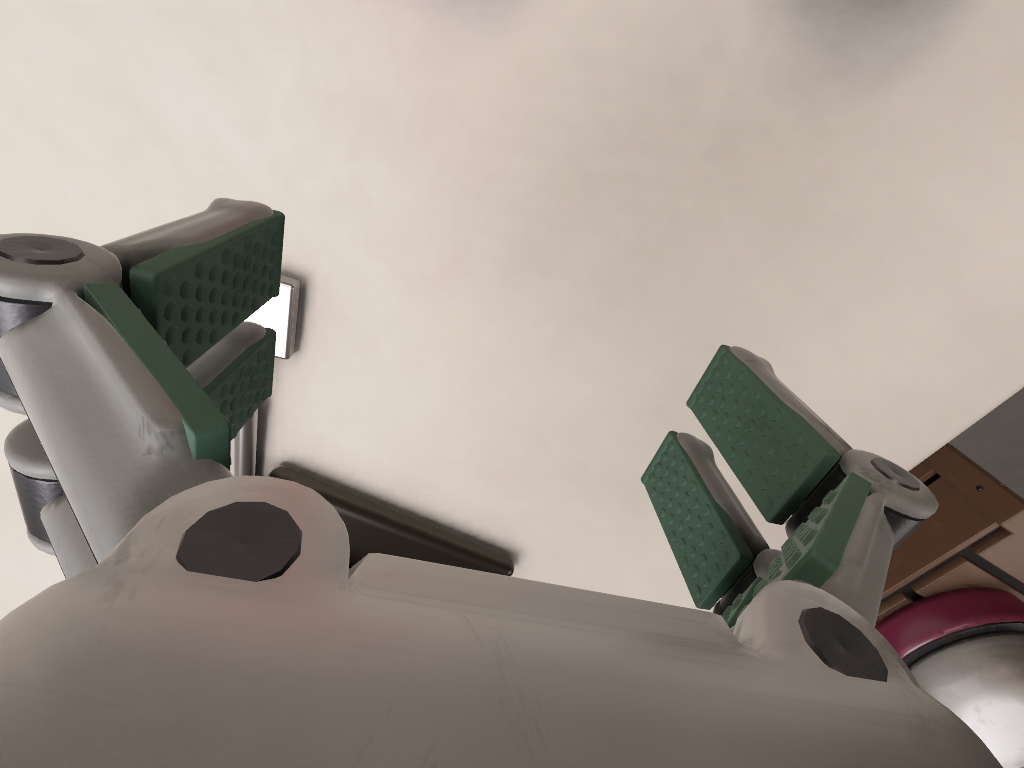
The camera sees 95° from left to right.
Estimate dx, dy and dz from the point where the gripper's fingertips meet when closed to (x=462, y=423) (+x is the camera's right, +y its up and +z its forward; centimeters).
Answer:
(-3.5, -3.6, 25.4)

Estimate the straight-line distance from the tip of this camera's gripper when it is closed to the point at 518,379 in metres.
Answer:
0.235

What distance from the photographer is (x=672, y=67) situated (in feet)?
0.862

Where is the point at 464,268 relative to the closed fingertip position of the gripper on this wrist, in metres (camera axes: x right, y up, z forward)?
(-0.027, 0.073, 0.188)

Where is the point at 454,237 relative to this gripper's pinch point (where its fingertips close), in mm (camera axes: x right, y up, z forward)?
(-32, 91, 177)

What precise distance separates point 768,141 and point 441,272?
0.711 feet

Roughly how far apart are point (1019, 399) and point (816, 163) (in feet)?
5.958

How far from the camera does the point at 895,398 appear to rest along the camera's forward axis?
386mm

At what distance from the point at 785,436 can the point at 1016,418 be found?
2.084 meters

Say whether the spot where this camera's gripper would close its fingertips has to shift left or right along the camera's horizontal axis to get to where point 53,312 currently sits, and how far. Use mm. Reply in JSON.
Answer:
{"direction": "left", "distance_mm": 51}

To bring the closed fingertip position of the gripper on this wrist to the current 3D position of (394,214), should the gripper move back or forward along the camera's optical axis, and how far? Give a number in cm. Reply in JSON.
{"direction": "forward", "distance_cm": 16.8}

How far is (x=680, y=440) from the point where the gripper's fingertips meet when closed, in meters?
0.058

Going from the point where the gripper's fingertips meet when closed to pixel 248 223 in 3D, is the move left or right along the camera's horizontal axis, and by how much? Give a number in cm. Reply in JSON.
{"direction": "left", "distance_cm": 4.8}

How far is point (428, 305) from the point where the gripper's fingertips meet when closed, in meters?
0.214

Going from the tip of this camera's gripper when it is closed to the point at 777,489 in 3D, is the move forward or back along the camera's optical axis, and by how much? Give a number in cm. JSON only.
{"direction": "back", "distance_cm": 3.2}

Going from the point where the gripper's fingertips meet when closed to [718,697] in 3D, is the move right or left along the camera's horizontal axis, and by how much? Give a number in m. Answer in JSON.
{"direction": "right", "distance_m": 0.021}

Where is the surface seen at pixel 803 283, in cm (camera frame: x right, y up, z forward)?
(20.5, 7.1, 33.2)

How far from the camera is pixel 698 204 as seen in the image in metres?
0.301

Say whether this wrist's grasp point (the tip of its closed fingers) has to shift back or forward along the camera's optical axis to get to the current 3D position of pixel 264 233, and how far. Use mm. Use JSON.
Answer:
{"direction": "back", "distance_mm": 30}

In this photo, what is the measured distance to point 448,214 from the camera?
0.299 meters
